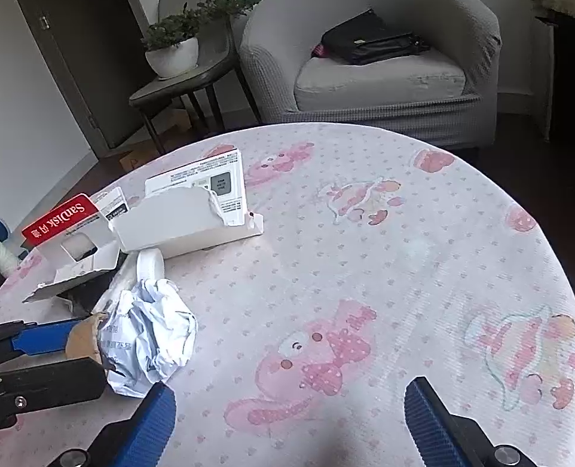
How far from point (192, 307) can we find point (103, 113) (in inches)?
100.86

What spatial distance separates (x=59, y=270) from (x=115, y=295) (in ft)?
0.280

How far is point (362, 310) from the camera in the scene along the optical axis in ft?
0.576

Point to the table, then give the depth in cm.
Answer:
[409,264], 19.0 cm

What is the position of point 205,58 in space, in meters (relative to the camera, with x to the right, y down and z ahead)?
(-0.344, -0.762, 1.430)

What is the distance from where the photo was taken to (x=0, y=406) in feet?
0.311

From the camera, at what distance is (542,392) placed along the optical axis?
11.5 centimetres

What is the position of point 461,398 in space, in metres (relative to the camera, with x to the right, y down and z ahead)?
(0.072, 0.065, 0.126)

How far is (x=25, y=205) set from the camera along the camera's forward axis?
71.41 inches

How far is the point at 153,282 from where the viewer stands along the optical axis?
178 mm

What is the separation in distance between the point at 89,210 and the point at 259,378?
0.157 metres

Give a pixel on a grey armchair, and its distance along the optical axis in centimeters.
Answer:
(385, 56), 101.5 centimeters

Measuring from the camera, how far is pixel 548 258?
16.5 centimetres

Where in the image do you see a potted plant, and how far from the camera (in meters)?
[176,43], 1.229 meters

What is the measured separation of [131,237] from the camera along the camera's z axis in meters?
0.203

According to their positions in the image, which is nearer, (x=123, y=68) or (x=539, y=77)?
(x=539, y=77)

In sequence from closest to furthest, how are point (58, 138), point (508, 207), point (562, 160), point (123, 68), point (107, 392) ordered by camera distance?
point (107, 392) → point (508, 207) → point (562, 160) → point (58, 138) → point (123, 68)

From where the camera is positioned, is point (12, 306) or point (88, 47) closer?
point (12, 306)

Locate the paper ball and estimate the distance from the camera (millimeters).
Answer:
[149,335], 159 millimeters

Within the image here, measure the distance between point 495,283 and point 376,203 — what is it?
9.8 centimetres

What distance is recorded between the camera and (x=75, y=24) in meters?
1.908
